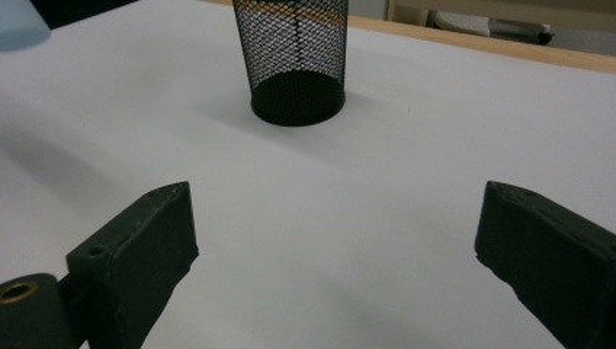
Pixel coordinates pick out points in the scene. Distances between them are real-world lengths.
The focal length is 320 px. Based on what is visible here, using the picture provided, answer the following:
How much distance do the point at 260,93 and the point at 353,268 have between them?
0.153 metres

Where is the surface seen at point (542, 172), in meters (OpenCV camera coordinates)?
(0.154, -0.001, 0.205)

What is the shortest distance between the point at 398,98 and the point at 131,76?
10.78 inches

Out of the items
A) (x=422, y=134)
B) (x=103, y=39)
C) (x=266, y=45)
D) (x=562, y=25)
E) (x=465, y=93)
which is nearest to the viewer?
(x=266, y=45)

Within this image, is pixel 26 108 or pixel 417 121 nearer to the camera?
pixel 417 121

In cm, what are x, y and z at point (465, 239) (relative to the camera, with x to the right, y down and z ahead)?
(8.7, 3.6, 17.3)

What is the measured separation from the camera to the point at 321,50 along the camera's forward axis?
0.718 feet

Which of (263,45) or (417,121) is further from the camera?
(417,121)

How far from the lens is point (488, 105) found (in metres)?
0.263

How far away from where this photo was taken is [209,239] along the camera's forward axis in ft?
0.595

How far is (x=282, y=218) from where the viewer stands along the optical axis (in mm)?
189

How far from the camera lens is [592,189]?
0.631ft

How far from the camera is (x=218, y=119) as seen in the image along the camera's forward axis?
26.6cm

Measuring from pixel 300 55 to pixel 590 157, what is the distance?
208mm

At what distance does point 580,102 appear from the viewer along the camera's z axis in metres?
0.259

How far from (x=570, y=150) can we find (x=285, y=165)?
19.9 centimetres

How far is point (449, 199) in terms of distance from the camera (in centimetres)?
19.3
